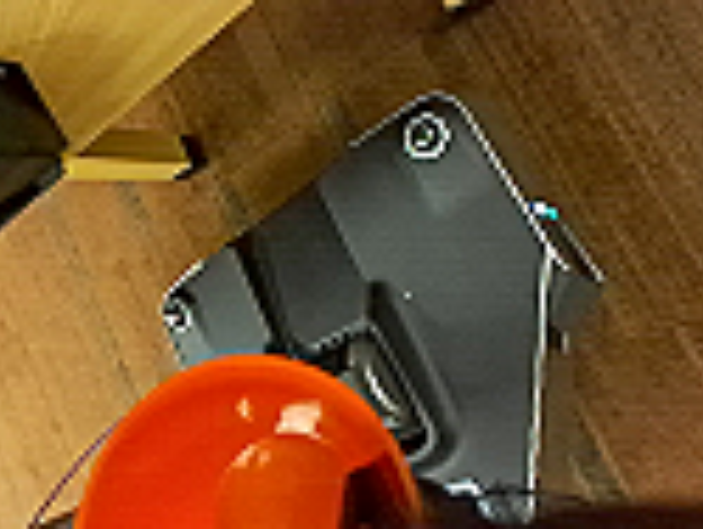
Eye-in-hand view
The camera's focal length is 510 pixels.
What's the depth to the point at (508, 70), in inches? 33.5 inches from the camera.
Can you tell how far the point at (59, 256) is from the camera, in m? I'd say 1.484 meters.
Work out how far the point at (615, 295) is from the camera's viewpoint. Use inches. About 32.4 inches from the camera.
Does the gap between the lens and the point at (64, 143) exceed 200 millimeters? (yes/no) Yes
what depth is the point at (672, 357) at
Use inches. 31.7 inches or so.
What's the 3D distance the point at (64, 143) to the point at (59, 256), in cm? approx 132.9 centimeters
